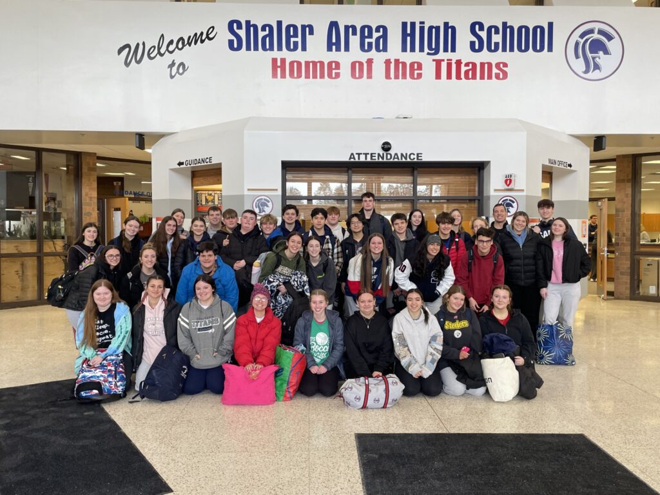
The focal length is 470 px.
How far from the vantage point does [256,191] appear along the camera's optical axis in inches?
278

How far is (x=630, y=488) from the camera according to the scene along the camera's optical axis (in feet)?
8.94

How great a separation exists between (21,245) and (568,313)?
9481 millimetres

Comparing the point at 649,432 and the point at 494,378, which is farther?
the point at 494,378

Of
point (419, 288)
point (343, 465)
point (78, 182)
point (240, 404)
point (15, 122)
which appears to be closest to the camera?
point (343, 465)

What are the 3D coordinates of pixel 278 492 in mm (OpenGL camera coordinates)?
(-296, -1398, -2703)

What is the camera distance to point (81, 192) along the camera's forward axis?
32.6 ft

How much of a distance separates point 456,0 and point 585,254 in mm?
4833

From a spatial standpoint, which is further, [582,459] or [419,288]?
[419,288]

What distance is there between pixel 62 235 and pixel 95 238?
4.95 meters

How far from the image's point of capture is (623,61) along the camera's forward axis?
760 centimetres

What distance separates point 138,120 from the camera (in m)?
7.58

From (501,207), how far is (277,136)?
3400mm

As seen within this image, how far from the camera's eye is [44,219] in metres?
9.42

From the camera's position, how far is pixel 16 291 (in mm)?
9125

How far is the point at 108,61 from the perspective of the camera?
744 cm

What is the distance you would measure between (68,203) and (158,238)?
594cm

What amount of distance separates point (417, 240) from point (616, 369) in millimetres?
2556

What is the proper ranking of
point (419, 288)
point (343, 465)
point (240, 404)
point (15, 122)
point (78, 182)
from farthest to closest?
point (78, 182) → point (15, 122) → point (419, 288) → point (240, 404) → point (343, 465)

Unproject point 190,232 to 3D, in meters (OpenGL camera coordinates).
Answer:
(-1.71, 0.18, -5.79)

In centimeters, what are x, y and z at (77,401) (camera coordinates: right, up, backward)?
(-221, -135, -414)

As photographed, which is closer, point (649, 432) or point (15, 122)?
point (649, 432)

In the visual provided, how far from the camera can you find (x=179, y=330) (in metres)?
4.33
